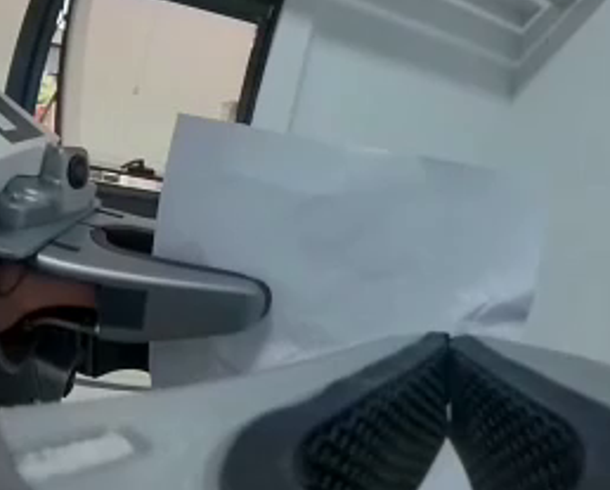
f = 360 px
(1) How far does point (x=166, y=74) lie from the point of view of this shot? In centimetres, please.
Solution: 133.6 centimetres
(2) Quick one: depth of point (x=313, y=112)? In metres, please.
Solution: 1.225 metres
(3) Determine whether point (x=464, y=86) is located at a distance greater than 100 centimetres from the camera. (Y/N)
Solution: Y
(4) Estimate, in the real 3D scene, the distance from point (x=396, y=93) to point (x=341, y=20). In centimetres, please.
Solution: 34.9 centimetres
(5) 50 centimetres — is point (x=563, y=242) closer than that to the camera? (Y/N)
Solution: N
